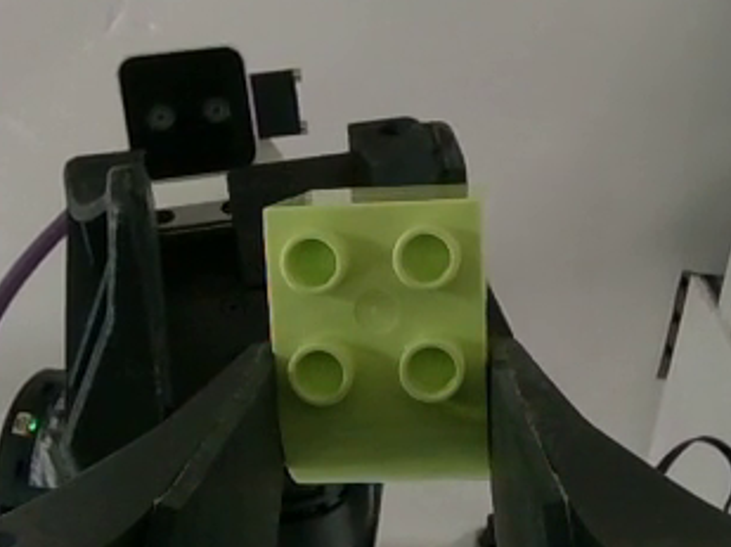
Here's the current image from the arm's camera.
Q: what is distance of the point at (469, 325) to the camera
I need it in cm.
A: 13.5 centimeters or so.
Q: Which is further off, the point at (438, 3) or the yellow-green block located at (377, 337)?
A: The farther one is the point at (438, 3).
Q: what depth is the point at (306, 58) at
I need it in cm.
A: The depth is 66.6 centimeters.
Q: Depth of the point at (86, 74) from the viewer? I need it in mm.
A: It's about 685 millimeters away.
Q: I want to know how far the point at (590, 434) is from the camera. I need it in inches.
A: It's 4.0 inches away.
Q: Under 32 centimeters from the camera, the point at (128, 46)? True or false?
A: false
